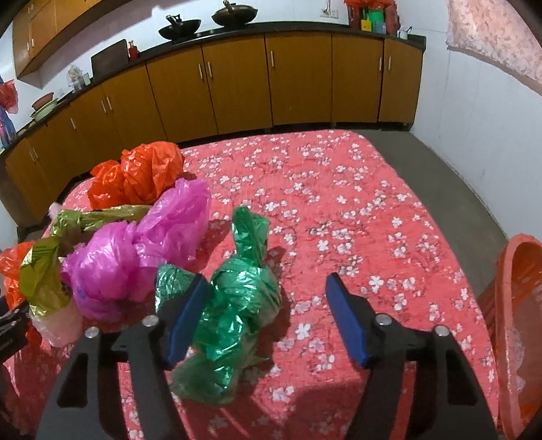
Operator: The spot at pixel (389,305) is how far from the camera?
Robot: Roughly 123 mm from the viewpoint.
Operator: what is distance of the spot at pixel (98,190) to the camera
Robot: About 181 mm.
Operator: So is the spot at pixel (218,118) further from the camera than 680 mm, would you say? Write 1 for yes and 0 for no.
Robot: 1
Operator: From where this photo was taken, how far away is the spot at pixel (222,294)?
Robot: Close to 107 mm.
Operator: Compute the depth difference, the spot at pixel (268,373) minus the spot at pixel (171,340).
Robot: Just about 41 mm.
Operator: If you measured straight from the spot at pixel (389,305) to the spot at pixel (98,190) with a ruler, what would you get?
Robot: Close to 289 mm.
Operator: If I'm looking through this camera, how far away is the spot at pixel (264,364)?
Robot: I'd estimate 107 mm.
Operator: What's the spatial distance between the spot at pixel (268,373) and the spot at pixel (171,340)?
Robot: Roughly 70 mm in a straight line.
